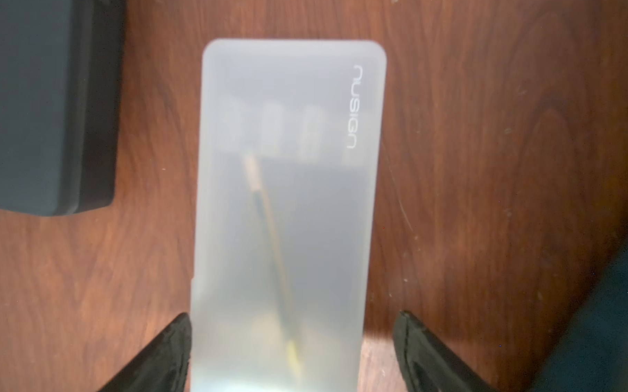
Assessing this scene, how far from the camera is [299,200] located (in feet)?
0.35

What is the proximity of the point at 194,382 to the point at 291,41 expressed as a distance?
161 millimetres

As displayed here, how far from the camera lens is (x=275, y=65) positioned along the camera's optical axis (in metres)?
0.10

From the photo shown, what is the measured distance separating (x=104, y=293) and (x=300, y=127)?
0.14m

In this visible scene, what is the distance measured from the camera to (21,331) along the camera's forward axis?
123 mm

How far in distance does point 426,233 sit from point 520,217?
4.2 cm

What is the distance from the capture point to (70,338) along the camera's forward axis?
123mm

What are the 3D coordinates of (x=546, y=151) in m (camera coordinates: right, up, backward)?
(0.103, 0.019, -0.113)

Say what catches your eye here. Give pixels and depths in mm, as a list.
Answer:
- counter (478, 134): 112 mm
- frosted pencil case (287, 205): 108 mm

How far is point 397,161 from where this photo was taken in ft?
0.37

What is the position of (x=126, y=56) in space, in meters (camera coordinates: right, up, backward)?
(-0.096, 0.067, -0.111)

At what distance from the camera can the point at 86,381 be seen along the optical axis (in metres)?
0.12

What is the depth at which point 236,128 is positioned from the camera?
10.6 centimetres

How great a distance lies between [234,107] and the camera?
105mm

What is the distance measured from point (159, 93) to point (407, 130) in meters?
0.12
